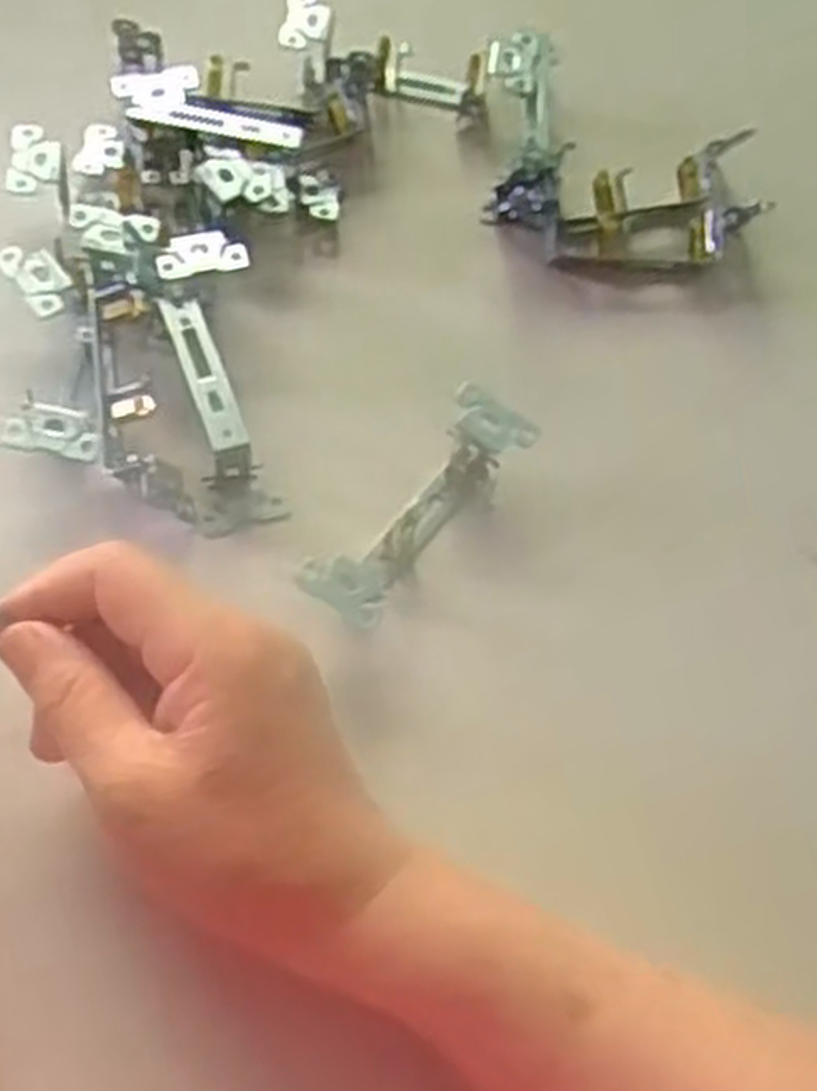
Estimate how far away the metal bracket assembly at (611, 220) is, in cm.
48.3
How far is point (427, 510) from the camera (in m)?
0.409
